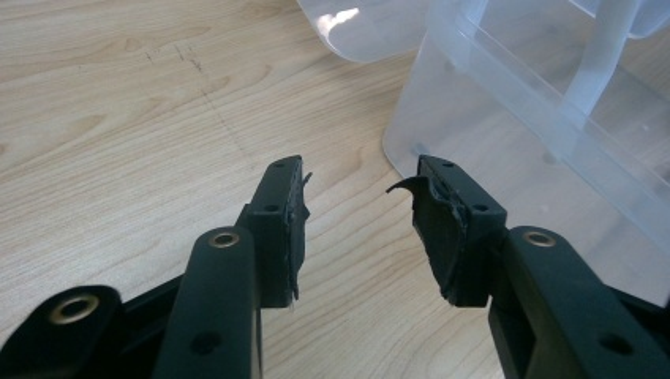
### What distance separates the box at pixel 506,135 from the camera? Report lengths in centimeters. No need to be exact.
16 centimetres

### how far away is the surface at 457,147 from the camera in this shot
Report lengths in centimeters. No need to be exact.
18 centimetres

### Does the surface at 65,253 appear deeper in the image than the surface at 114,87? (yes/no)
no

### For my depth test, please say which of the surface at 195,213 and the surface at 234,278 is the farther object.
the surface at 195,213

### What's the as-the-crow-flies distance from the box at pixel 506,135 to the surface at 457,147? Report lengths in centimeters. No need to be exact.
3 centimetres

